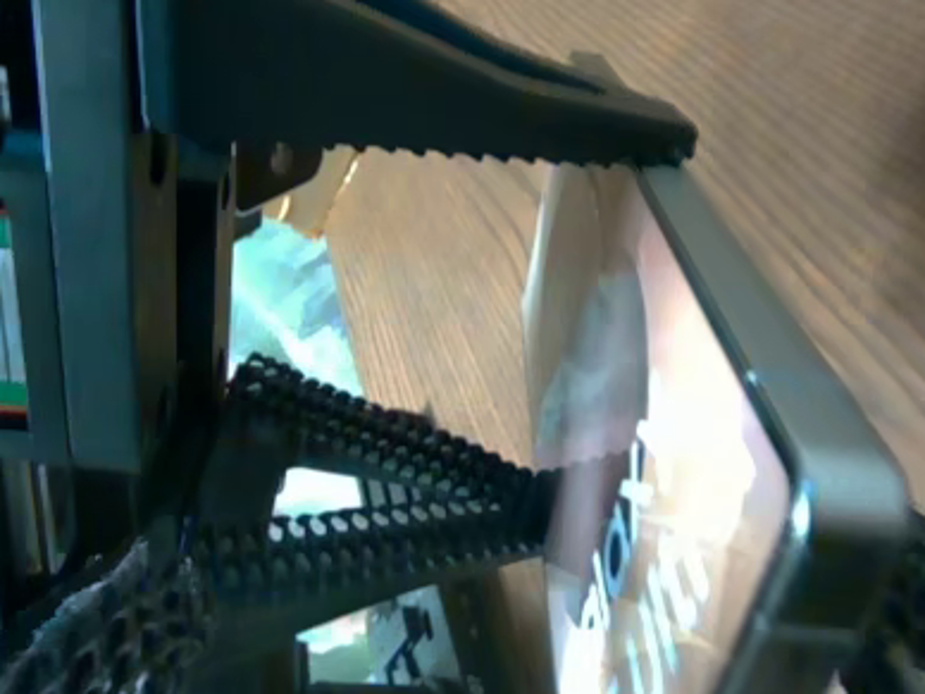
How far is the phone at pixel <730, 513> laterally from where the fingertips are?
2.2 cm right.
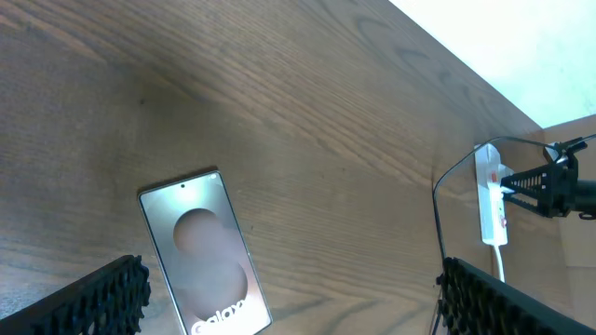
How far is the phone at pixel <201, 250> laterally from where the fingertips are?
9.1 cm left.
